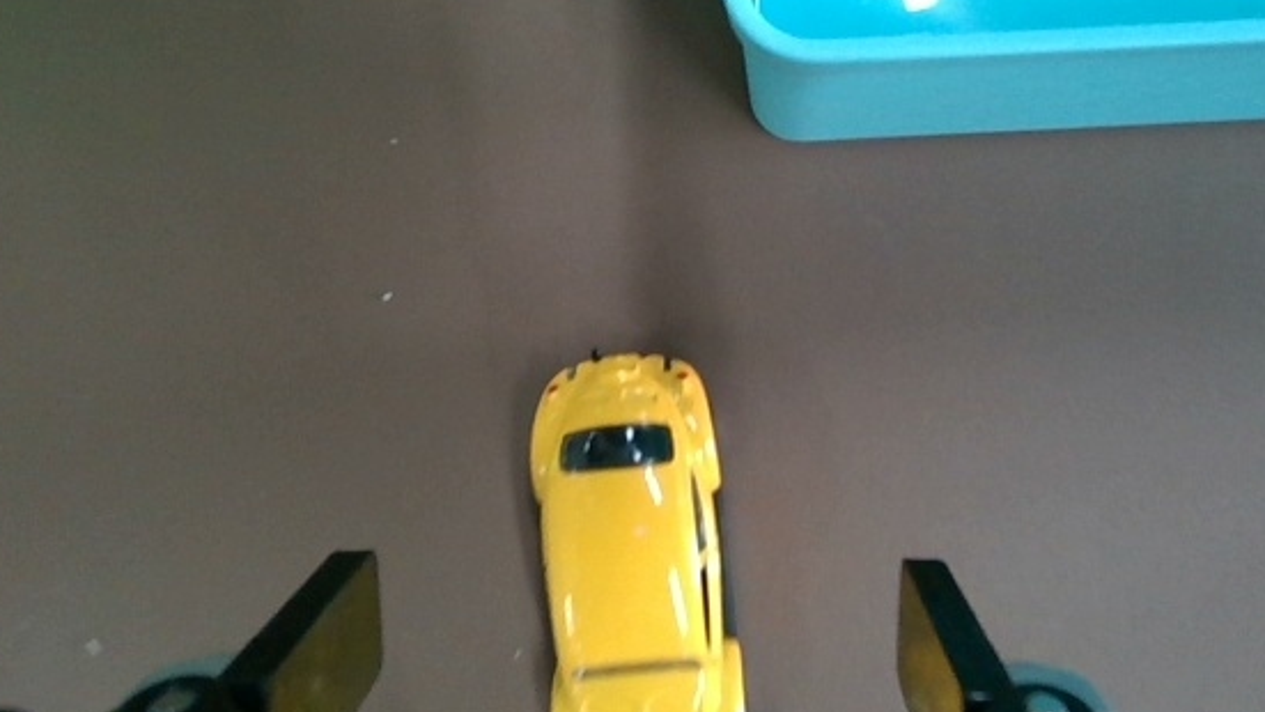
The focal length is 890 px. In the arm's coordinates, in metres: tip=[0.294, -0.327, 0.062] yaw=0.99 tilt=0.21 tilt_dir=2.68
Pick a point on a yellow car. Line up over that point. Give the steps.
Yellow car: pixel (625, 467)
Where the gripper would land: (661, 530)
Offset right in the picture ≈ -0.008 m
Offset up in the picture ≈ 0.014 m
Picture right, in the arm's axes = (cos(yaw), sin(yaw)) = (cos(0.99), sin(0.99)) = (0.549, 0.836)
Picture up, in the arm's axes = (-sin(yaw), cos(yaw)) = (-0.836, 0.549)
Move = offset right × picture right + offset up × picture up = -0.008 × (0.549, 0.836) + 0.014 × (-0.836, 0.549) = (-0.016, 0.001) m
Goal = tip + move = (0.294, -0.327) + (-0.016, 0.001) = (0.278, -0.326) m
Length of the move = √((-0.016)² + 0.001²) = 0.016 m
Lined up already (within 0.02 m)? 0.016 < 0.02, so yes
